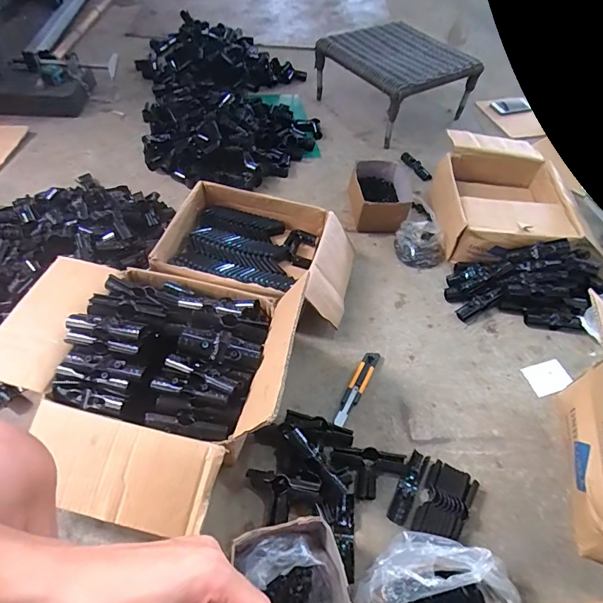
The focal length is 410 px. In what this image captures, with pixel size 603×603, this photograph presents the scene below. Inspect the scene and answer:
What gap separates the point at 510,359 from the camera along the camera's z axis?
0.910 meters

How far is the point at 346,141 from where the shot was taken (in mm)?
1398

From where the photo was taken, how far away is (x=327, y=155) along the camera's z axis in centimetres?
133.7

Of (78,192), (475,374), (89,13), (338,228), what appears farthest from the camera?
(89,13)

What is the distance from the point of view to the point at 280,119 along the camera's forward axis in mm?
1362

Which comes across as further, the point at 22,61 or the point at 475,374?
the point at 22,61

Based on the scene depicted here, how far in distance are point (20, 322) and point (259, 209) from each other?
1.803 ft

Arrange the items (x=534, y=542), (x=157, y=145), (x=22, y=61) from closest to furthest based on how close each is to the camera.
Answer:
1. (x=534, y=542)
2. (x=157, y=145)
3. (x=22, y=61)

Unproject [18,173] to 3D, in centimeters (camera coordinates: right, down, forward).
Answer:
(-80.8, -36.5, 117.4)

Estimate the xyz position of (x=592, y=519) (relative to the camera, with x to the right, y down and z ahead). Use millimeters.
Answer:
(461, 345, 652)

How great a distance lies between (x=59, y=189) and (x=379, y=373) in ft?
3.016

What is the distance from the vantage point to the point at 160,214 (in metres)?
1.047

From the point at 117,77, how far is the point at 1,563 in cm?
154.5

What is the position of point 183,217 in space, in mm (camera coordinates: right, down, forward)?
(-274, -197, 960)

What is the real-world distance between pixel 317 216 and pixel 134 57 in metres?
1.401

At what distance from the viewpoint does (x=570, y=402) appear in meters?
0.799

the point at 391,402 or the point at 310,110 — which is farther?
the point at 310,110

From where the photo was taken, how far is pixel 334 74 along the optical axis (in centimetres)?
148.9

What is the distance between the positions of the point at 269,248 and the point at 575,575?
2.700 feet

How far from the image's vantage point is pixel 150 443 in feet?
2.046

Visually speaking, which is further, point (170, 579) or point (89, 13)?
point (89, 13)

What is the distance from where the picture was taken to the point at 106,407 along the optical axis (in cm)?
64.9

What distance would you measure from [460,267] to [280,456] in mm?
639
